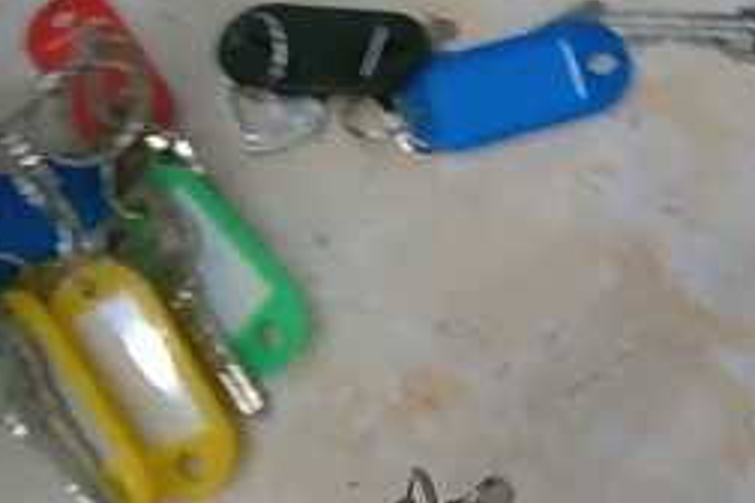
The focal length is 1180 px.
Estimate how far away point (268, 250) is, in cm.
24.5
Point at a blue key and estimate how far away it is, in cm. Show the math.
Pixel: (483, 94)
Endpoints: (401, 116), (627, 55)
Span in the image = sqrt((627 - 401)^2 + (116 - 55)^2) = 234 px
Real span: about 4.9 cm
Depth = focal length * real span / span in the image = 1180 * 4.9 / 234 = 24.7 cm
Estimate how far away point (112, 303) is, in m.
0.227
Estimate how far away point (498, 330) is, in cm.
23.3
